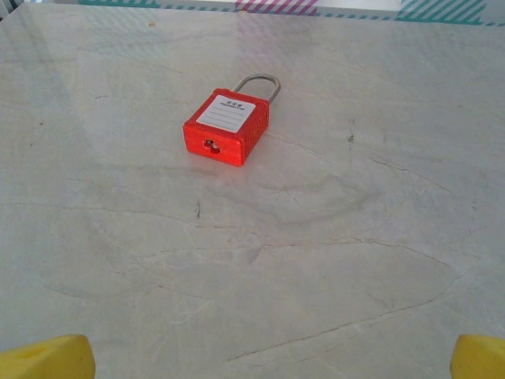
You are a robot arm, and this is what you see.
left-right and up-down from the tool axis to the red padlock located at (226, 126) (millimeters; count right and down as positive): (-26, -29)
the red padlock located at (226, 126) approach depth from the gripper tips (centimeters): 14.7
